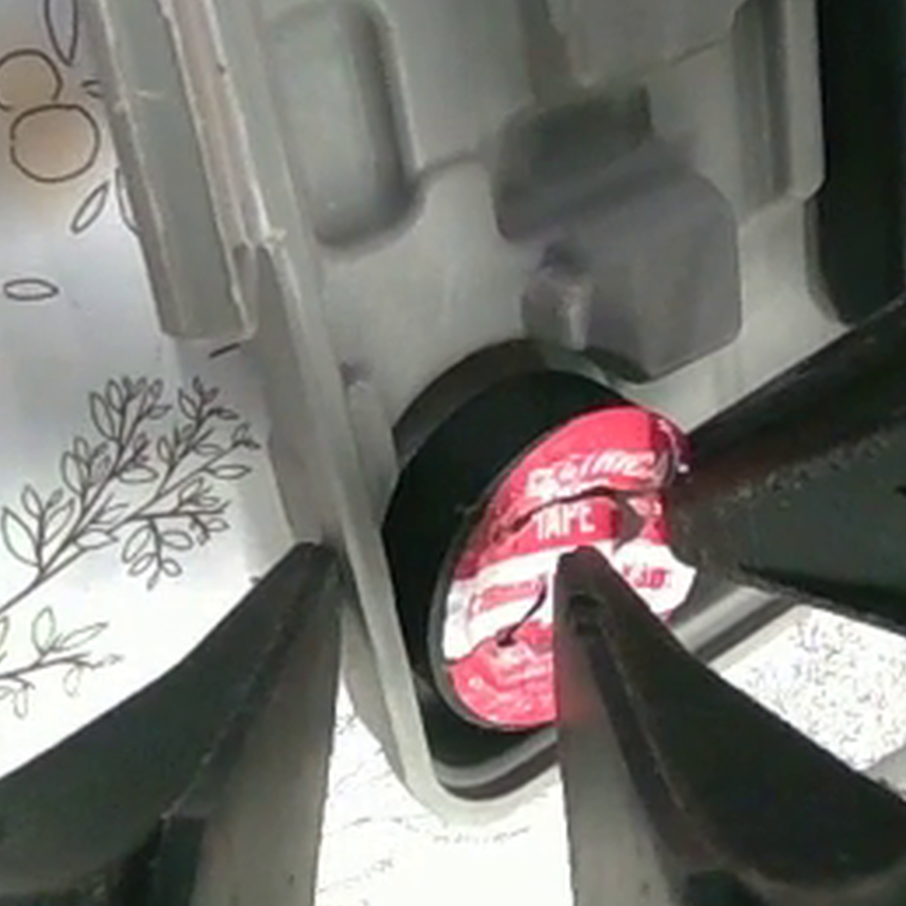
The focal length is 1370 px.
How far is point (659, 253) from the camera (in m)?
0.165
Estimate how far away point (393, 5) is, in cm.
14.0
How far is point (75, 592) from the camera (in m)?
0.150
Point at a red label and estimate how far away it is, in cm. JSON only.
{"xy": [589, 480], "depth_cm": 16.4}
